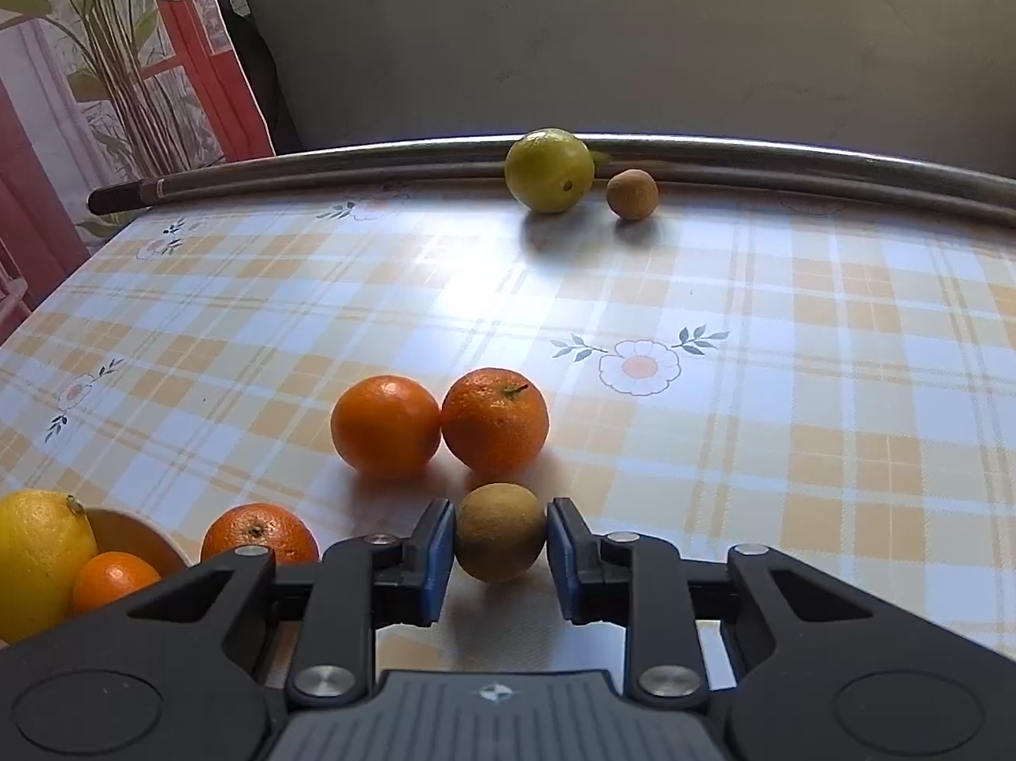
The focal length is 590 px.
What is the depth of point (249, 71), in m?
1.287
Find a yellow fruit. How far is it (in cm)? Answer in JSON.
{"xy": [550, 169], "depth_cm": 29.2}
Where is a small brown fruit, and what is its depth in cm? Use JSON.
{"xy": [633, 190], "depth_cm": 28.0}
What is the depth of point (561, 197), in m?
0.300
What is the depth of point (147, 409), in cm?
26.5
